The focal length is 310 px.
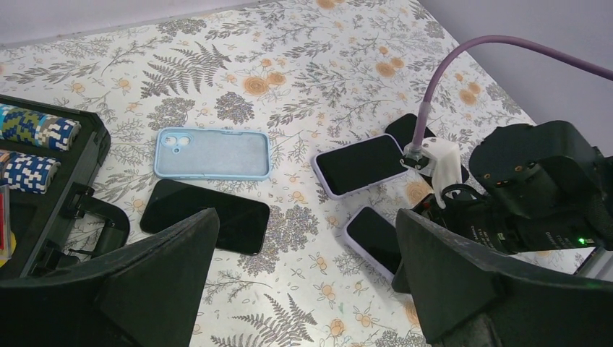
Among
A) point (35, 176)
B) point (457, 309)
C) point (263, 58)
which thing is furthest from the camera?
point (263, 58)

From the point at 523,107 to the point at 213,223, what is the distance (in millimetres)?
748

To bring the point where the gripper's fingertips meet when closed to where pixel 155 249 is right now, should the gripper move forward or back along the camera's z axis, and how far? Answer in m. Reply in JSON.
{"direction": "back", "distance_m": 0.056}

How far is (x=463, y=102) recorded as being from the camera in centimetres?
61.9

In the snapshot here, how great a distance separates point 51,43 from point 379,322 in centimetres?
60.5

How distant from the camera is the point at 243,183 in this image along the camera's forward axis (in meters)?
0.42

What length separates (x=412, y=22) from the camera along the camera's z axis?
0.70m

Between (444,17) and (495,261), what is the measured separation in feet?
2.69

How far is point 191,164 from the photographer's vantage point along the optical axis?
41.6 cm

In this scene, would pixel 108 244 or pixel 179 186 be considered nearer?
pixel 108 244

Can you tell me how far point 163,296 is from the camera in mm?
97

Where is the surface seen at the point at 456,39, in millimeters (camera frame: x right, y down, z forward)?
(354, -327, 734)

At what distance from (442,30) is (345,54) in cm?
28.7

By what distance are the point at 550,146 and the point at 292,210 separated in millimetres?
293

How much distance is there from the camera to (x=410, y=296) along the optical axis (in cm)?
41.0

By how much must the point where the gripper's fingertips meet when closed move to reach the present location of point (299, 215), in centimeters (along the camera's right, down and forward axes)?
(-0.9, 3.3, 27.5)

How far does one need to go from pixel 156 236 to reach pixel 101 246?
0.29m

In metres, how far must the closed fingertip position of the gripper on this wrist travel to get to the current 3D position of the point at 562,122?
0.20

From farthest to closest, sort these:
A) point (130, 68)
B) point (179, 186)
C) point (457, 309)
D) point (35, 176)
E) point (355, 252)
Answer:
point (130, 68)
point (355, 252)
point (179, 186)
point (35, 176)
point (457, 309)

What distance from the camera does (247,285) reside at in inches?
14.48

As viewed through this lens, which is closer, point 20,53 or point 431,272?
point 431,272

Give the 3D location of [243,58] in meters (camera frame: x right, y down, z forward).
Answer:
(-0.111, -0.203, 0.530)

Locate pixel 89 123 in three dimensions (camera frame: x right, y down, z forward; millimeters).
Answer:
(-253, -62, 358)

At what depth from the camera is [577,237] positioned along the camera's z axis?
242mm

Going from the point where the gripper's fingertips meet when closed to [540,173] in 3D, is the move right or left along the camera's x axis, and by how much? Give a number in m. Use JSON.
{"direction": "right", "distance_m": 0.166}

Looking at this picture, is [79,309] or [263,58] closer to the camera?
[79,309]

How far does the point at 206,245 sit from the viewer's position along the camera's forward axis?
0.447ft
